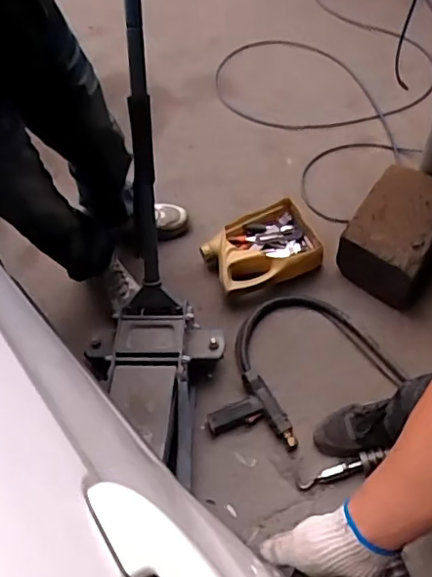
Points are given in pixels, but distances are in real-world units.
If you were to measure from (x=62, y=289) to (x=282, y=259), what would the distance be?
0.592 m

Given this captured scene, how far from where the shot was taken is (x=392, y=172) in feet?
4.641

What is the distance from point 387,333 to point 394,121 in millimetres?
759

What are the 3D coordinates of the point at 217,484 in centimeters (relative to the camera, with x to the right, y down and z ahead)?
(0.6, 42.5, 124.3)

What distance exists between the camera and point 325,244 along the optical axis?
4.893 feet

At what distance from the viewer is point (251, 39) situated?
6.543 ft

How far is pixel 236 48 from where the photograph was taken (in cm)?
195.3

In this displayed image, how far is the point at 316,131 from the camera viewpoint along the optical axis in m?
1.735

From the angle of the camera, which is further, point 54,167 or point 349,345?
point 54,167

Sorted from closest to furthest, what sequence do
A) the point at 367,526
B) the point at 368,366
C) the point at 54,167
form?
the point at 367,526 < the point at 368,366 < the point at 54,167

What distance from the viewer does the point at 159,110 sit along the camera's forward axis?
1.832 meters

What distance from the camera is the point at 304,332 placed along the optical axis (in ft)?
4.575

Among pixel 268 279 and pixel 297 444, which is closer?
pixel 297 444

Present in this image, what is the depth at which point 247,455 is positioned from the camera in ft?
4.119

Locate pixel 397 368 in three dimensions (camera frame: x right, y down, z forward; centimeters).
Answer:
(43.5, 19.0, 130.9)

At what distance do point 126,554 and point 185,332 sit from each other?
1033 millimetres

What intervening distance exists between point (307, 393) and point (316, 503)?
249mm

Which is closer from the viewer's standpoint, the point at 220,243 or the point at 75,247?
the point at 75,247

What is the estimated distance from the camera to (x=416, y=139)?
5.461ft

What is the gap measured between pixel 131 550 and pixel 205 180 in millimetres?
1467

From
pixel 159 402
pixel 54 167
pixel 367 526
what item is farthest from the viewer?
pixel 54 167

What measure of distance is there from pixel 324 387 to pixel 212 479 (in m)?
0.337

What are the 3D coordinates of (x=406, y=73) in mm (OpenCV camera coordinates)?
(742, -838, 2054)
